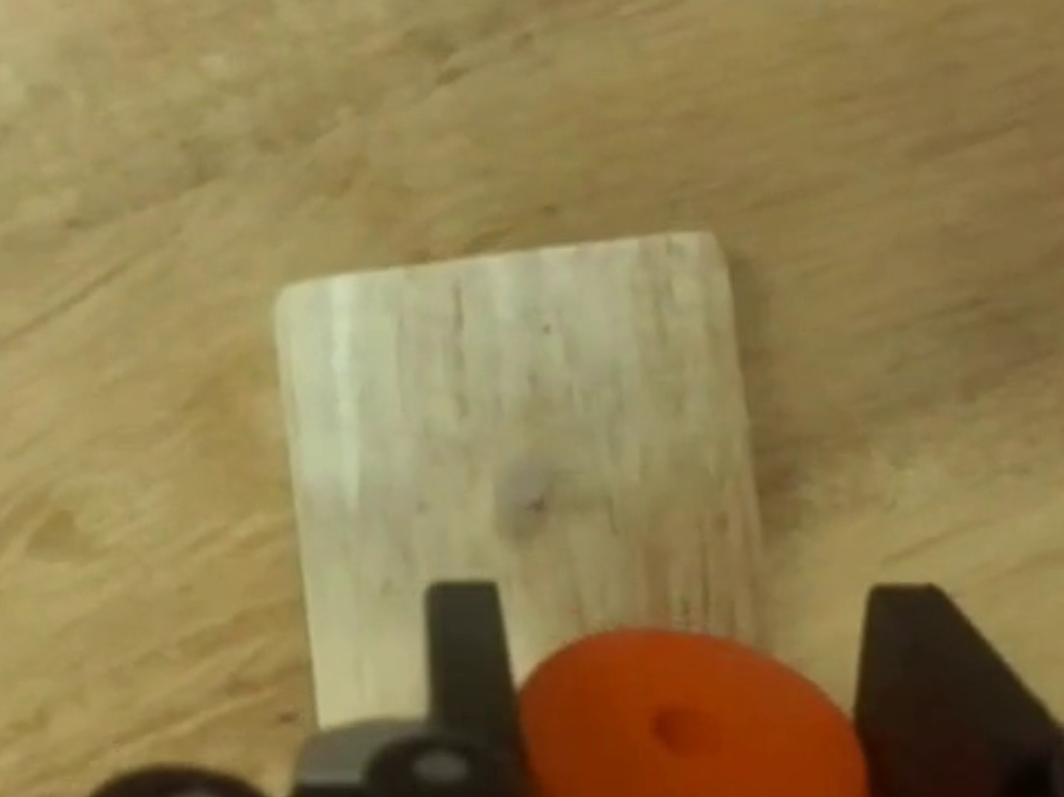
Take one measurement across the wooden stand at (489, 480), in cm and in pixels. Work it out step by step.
Physical size ≈ 5.4 cm
Opposite edges: (297, 504), (749, 449)
Size in pixels = √((749 − 297)² + (504 − 449)²) = 455 px
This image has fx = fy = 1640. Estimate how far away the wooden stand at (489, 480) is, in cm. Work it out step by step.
Depth = focal length × physical size ÷ size in pixels = 1640 × 5.4 ÷ 455 = 19.5 cm
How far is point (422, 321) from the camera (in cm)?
19.7
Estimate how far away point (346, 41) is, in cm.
20.8
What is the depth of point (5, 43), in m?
0.209
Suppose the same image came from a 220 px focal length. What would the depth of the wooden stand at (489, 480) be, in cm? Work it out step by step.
Depth = focal length × physical size ÷ size in pixels = 220 × 5.4 ÷ 455 = 2.6 cm
